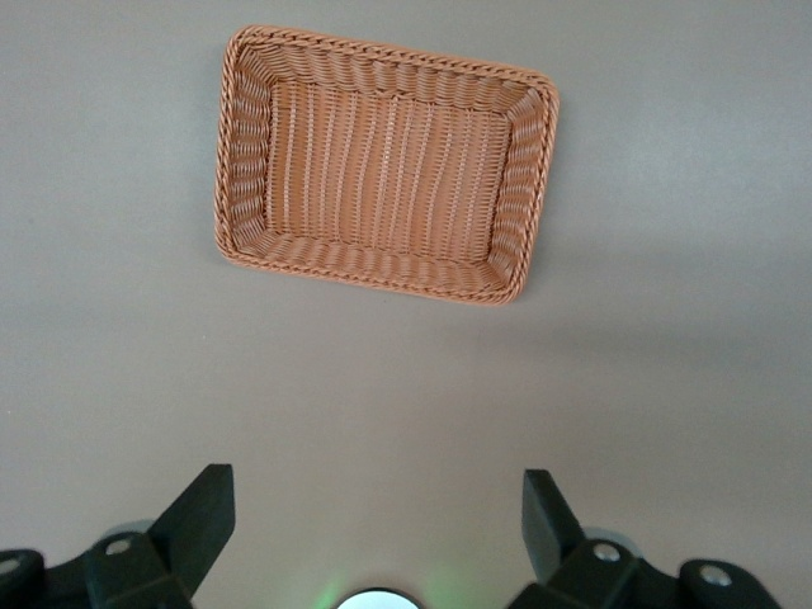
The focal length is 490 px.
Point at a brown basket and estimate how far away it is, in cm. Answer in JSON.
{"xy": [378, 165], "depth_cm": 56.9}
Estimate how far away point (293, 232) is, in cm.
59.0
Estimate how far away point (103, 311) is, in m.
0.62
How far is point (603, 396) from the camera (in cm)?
63.0
